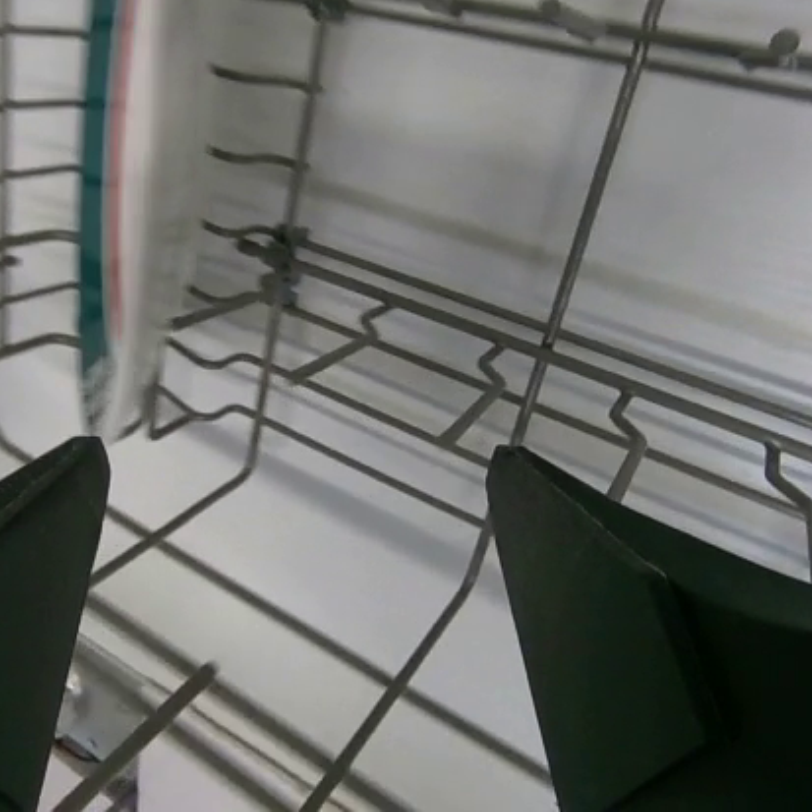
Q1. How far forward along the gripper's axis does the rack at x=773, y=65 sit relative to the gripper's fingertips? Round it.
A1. 14 centimeters

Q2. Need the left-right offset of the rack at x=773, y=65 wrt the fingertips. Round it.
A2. right 15 centimeters

